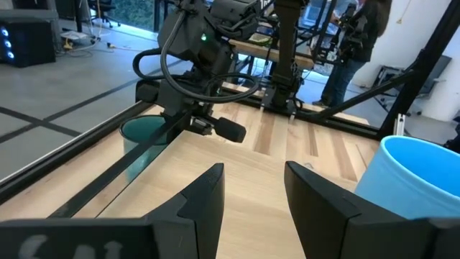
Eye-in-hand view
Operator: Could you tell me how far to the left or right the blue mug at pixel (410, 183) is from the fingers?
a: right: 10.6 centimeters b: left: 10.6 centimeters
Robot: a: right: 10.6 centimeters
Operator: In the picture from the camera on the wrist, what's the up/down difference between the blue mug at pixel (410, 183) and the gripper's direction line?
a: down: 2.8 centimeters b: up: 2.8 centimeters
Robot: a: down: 2.8 centimeters
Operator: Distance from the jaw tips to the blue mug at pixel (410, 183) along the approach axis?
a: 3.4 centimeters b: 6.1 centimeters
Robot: a: 3.4 centimeters
